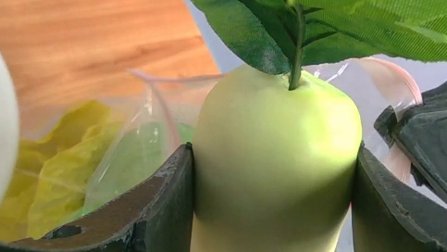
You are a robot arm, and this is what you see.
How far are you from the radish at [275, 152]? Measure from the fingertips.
3.3 cm
